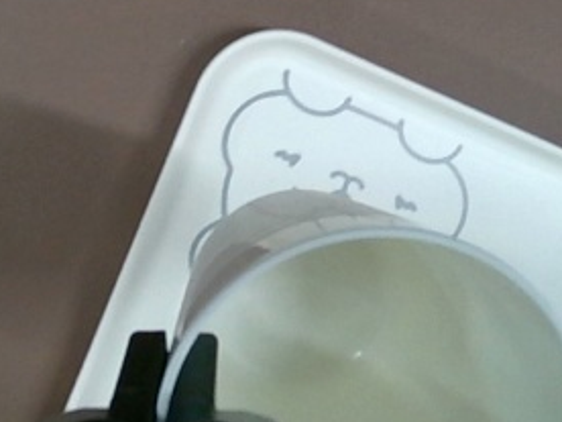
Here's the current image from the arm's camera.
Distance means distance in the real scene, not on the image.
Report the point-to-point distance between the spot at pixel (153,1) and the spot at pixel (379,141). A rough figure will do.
4 inches

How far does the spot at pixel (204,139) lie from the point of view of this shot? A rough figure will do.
11 inches

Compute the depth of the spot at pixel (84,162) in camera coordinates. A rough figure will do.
11 inches

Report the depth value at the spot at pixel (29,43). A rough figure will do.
11 inches

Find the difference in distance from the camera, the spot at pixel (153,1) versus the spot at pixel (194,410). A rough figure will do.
6 inches

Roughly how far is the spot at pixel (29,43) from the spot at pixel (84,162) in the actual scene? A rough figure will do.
2 inches

